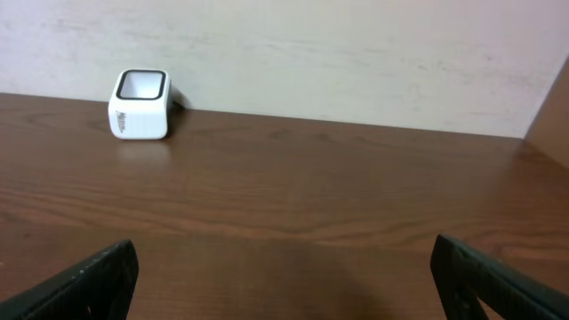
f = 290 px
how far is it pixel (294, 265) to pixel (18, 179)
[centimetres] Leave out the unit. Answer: 37.1
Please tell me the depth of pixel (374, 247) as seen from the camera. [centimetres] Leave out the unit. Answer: 31.7
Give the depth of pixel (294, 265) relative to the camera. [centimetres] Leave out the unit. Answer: 28.9
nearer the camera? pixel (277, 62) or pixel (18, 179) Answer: pixel (18, 179)
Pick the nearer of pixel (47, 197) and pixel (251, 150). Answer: pixel (47, 197)
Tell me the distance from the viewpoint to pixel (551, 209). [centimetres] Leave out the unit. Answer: 40.8
